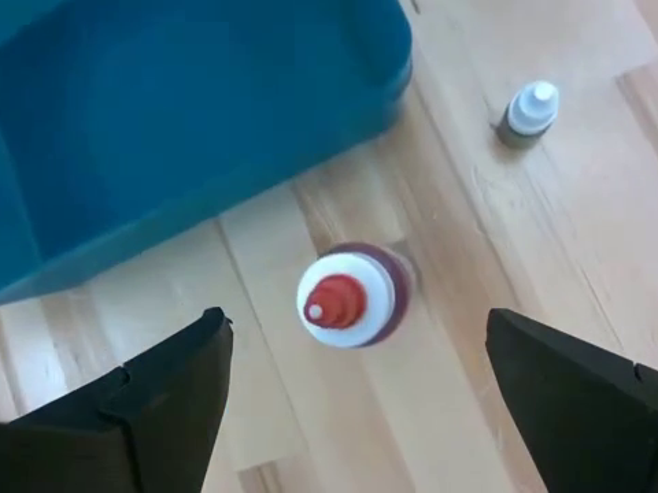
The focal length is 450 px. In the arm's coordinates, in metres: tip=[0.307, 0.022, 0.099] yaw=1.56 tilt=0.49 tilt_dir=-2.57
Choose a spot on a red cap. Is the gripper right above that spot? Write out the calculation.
Red cap: at (336, 299)
Going straight down, the gripper lands at: (371, 319)
Error right in the picture ≈ -0.007 m
Error up in the picture ≈ 0.006 m
Picture right, in the arm's axes = (cos(yaw), sin(yaw)) = (cos(1.56), sin(1.56)) = (0.011, 1.000)
Picture up, in the arm's axes = (-sin(yaw), cos(yaw)) = (-1.000, 0.011)
Move = error right * picture right + error up * picture up = -0.007 * (0.011, 1.000) + 0.006 * (-1.000, 0.011) = (-0.006, -0.007) m
New position = tip + move = (0.307, 0.022) + (-0.006, -0.007) = (0.301, 0.015) m
Length of the move = sqrt((-0.006)^2 + (-0.007)^2) = 0.009 m
Lined up (within 0.02 m)? 0.009 < 0.02, so yes
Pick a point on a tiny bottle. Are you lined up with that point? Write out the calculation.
Tiny bottle: at (531, 111)
Going straight down, the gripper lands at: (371, 319)
Error right in the picture ≈ 0.051 m
Error up in the picture ≈ 0.074 m
Picture right, in the arm's axes = (cos(yaw), sin(yaw)) = (cos(1.56), sin(1.56)) = (0.011, 1.000)
Picture up, in the arm's axes = (-sin(yaw), cos(yaw)) = (-1.000, 0.011)
Move = error right * picture right + error up * picture up = 0.051 * (0.011, 1.000) + 0.074 * (-1.000, 0.011) = (-0.073, 0.052) m
New position = tip + move = (0.307, 0.022) + (-0.073, 0.052) = (0.234, 0.074) m
Length of the move = sqrt((-0.073)^2 + 0.052^2) = 0.090 m
Lined up (within 0.02 m)? 0.090 >= 0.02, so no
